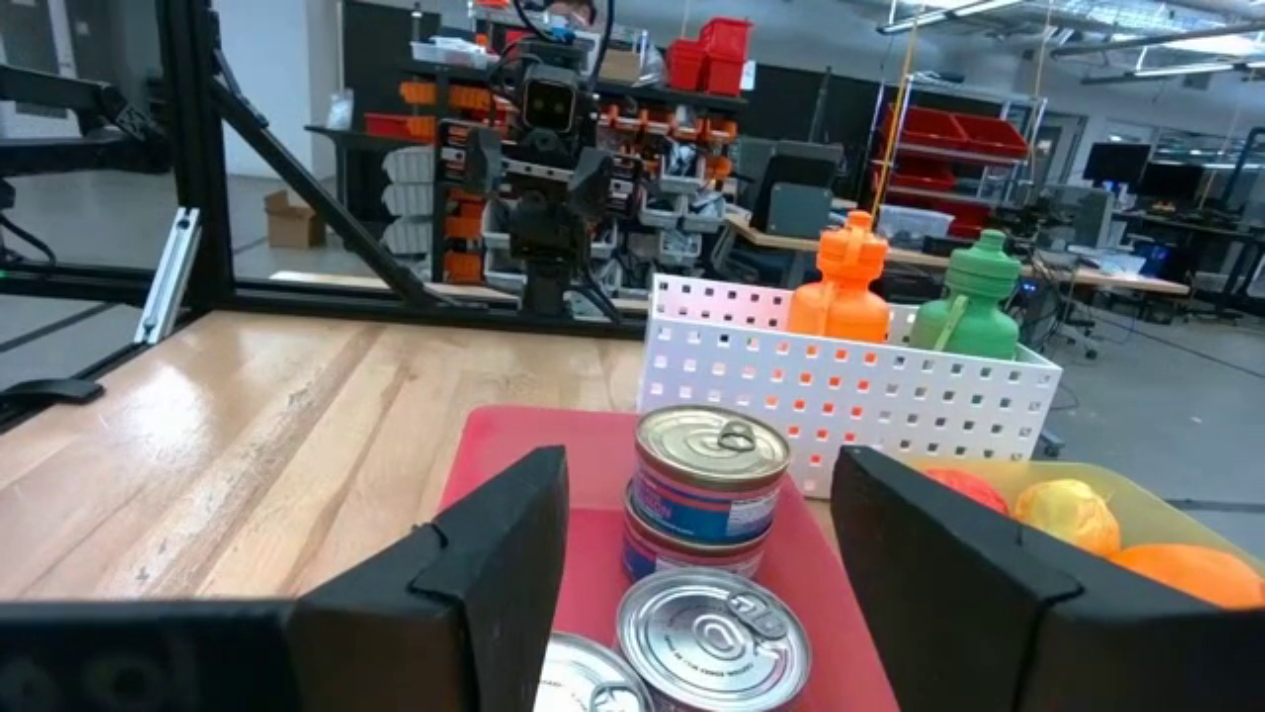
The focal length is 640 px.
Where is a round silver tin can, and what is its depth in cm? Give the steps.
Pixel: (714, 639)
Endpoints: (619, 639), (807, 639)
Size in pixels = 807 - 619 = 188 px
Real size ~ 8.4 cm
Depth = focal length * real size / size in pixels = 640 * 8.4 / 188 = 28.6 cm
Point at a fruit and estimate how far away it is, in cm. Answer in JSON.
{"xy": [1060, 505], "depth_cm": 34.9}
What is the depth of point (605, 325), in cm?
76.5
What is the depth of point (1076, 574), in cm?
6.2
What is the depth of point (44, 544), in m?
0.333
